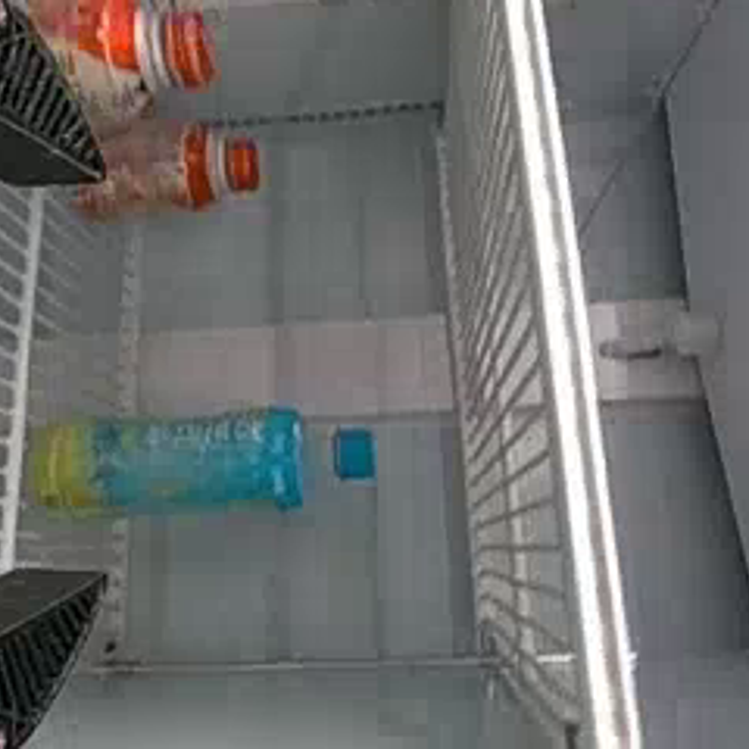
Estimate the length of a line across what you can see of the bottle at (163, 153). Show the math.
Real span ≈ 5.5 cm
Endpoints: (161, 124), (169, 205)
Span in pixels = √((169 - 161)² + (205 - 124)²) = 81 px
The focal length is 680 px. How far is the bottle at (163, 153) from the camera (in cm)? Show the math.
Distance = focal length · real span / span in pixels = 680 · 5.5 / 81 = 46.2 cm
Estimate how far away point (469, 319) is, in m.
0.49
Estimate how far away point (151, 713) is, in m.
0.37
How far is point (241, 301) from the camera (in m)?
0.60
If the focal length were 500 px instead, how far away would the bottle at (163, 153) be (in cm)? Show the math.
Distance = focal length · real span / span in pixels = 500 · 5.5 / 81 = 34.0 cm
